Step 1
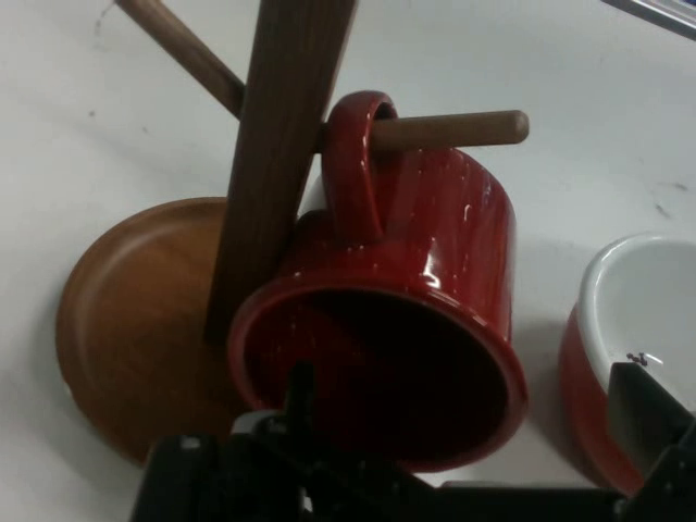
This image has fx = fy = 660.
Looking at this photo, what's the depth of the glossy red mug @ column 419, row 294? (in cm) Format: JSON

{"estimate_cm": 19.0}

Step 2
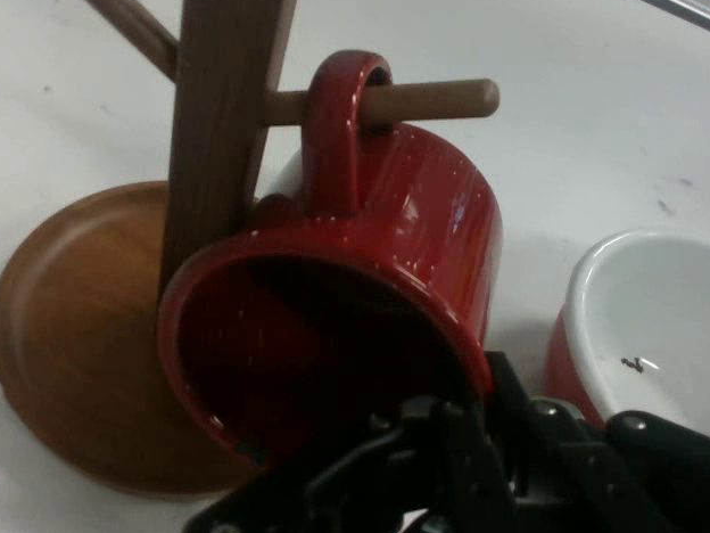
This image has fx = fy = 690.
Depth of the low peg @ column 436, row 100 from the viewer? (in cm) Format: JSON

{"estimate_cm": 17.0}

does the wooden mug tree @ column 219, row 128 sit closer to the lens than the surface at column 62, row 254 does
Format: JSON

{"estimate": true}

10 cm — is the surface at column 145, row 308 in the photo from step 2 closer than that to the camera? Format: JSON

{"estimate": false}

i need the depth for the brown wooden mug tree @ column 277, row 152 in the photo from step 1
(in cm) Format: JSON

{"estimate_cm": 19.8}

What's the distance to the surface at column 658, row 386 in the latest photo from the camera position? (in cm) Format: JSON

{"estimate_cm": 35.6}

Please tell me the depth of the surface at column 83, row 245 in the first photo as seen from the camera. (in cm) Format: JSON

{"estimate_cm": 32.8}

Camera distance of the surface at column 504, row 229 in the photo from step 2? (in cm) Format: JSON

{"estimate_cm": 40.3}

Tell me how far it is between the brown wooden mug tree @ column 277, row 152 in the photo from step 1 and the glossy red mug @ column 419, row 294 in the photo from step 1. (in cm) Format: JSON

{"estimate_cm": 6.0}

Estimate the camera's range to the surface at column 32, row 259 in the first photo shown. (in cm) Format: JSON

{"estimate_cm": 31.6}

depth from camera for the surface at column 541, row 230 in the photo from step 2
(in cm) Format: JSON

{"estimate_cm": 41.1}

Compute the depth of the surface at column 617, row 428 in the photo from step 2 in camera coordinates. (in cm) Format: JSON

{"estimate_cm": 13.6}

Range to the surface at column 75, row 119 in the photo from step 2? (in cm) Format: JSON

{"estimate_cm": 36.1}

